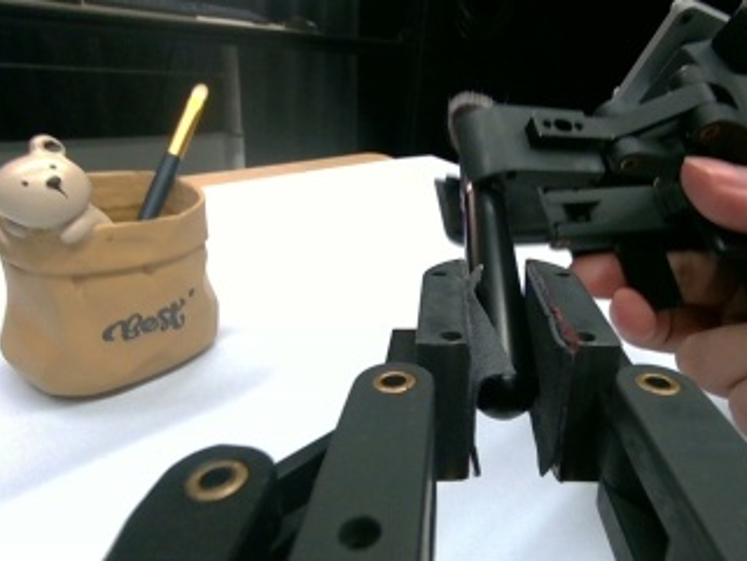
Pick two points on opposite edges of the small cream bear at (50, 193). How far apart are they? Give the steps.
True span: about 3.1 cm
Opposite edges: (5, 224), (83, 172)
Span in pixels = sqrt((83 - 5)^2 + (224 - 172)^2) = 94 px
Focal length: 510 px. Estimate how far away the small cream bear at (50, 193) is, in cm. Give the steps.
Distance = focal length * true span / span in pixels = 510 * 3.1 / 94 = 16.8 cm
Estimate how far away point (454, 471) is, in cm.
8.2
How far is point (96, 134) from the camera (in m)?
1.519
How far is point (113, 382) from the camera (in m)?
0.213
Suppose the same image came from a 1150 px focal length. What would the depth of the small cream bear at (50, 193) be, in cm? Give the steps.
Distance = focal length * true span / span in pixels = 1150 * 3.1 / 94 = 37.9 cm
